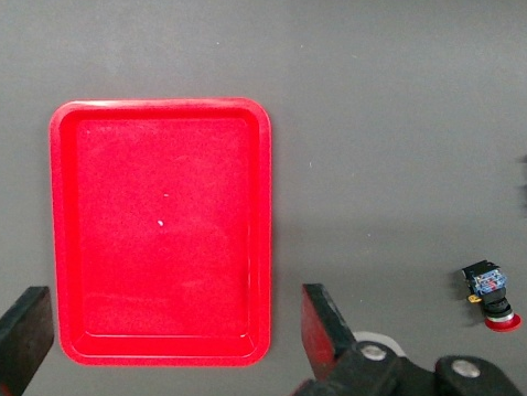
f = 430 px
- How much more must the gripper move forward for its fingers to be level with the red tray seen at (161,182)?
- 376 mm
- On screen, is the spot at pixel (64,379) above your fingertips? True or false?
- False
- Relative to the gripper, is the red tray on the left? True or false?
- True
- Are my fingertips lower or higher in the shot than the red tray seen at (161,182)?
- Lower
